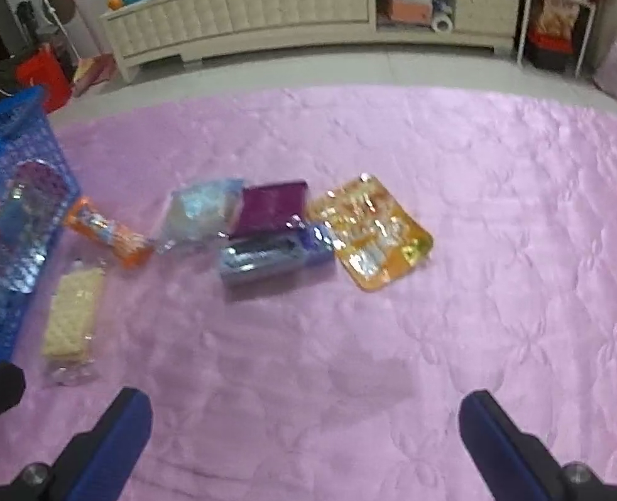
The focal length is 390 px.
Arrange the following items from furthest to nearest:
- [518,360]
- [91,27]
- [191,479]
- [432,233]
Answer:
[91,27]
[432,233]
[518,360]
[191,479]

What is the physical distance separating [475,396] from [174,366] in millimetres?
192

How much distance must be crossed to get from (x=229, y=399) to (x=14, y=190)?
24.8 centimetres

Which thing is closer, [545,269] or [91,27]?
[545,269]

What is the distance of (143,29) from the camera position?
4.354ft

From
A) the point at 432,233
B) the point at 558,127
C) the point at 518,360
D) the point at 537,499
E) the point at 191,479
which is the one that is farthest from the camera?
the point at 558,127

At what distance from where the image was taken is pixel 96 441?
0.07m

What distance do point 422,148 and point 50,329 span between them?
1.138 ft

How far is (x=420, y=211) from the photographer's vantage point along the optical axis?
0.28 metres

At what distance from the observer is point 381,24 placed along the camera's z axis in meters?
1.33

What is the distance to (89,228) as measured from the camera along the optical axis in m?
0.28

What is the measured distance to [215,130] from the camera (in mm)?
387

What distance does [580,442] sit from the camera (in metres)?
0.16

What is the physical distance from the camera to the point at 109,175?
368 millimetres

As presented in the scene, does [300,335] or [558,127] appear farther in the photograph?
[558,127]

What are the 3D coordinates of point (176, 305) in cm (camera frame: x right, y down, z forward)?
(-9.3, 3.8, 25.7)

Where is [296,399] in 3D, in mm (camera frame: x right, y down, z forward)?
(-7, 85, 208)

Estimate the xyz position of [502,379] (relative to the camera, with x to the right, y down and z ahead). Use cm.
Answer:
(11.6, 7.5, 19.9)

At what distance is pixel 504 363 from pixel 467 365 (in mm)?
25

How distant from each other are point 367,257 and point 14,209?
0.29m

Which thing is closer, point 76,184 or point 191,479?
point 191,479

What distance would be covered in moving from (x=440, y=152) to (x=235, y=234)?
0.643 feet

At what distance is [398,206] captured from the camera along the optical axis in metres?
0.28
